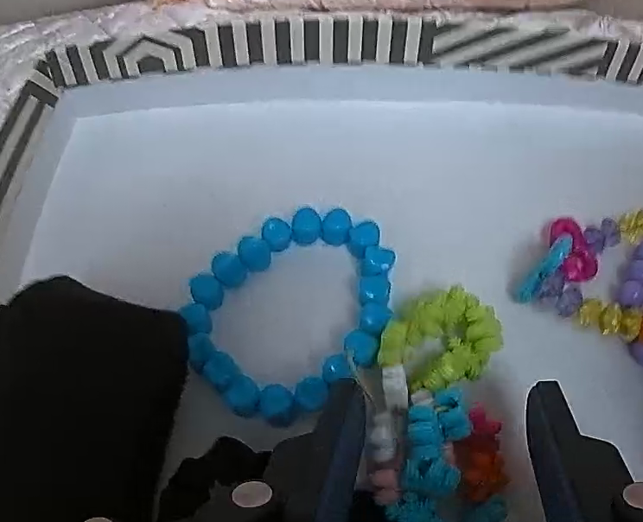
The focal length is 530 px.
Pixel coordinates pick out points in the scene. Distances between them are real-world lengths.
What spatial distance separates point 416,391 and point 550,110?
0.428 feet

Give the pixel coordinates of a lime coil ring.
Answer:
(449,335)

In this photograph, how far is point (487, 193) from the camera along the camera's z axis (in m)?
0.169

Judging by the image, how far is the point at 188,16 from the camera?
0.257 meters

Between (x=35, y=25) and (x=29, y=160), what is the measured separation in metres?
0.194

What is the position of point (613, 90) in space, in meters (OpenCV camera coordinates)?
(0.113, -0.070, 0.182)

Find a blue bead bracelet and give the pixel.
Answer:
[285,310]

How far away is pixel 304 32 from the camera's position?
0.174 m

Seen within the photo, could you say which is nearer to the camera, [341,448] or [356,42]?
[341,448]

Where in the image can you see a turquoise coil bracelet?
(440, 483)

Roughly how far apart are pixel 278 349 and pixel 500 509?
0.071 m

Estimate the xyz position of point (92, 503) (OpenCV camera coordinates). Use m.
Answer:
(-0.051, 0.050, 0.098)

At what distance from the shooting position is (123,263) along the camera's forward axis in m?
0.161

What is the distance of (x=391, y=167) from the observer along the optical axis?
176mm

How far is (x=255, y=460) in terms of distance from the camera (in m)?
0.121

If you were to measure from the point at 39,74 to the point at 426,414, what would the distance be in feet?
0.575

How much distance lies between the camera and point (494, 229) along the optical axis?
0.529 ft

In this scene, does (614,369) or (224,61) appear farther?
(224,61)

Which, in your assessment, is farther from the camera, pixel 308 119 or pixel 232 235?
pixel 308 119

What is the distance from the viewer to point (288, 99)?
0.193 m
